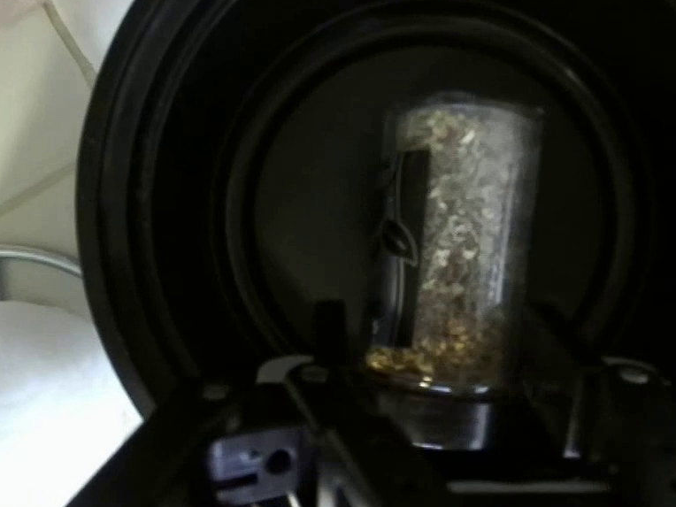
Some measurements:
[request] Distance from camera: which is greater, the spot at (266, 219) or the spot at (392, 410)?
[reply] the spot at (266, 219)
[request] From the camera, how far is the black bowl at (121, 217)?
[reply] 161mm
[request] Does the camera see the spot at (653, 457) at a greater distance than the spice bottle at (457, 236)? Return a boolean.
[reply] false
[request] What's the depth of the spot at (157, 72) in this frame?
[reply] 164mm
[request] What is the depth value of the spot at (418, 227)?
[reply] 169mm
